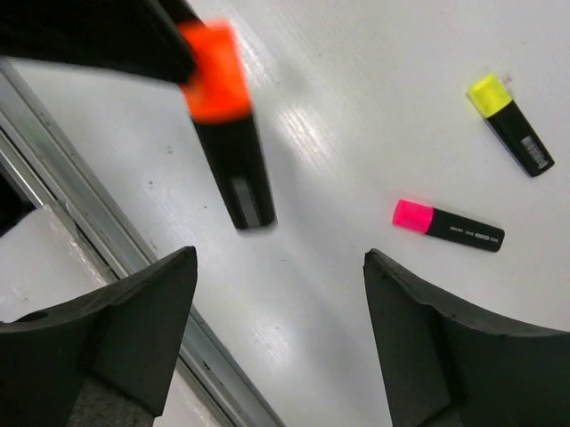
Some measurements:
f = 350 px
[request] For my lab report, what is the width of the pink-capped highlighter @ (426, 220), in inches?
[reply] roughly 1 inch
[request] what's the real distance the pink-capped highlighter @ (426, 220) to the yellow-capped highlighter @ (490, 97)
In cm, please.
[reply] Roughly 13 centimetres.
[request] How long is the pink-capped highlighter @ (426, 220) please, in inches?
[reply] Roughly 4 inches at its longest.
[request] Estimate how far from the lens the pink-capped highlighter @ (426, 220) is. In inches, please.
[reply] Estimated at 13 inches.
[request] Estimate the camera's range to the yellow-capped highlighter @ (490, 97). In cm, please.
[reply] Roughly 32 centimetres.
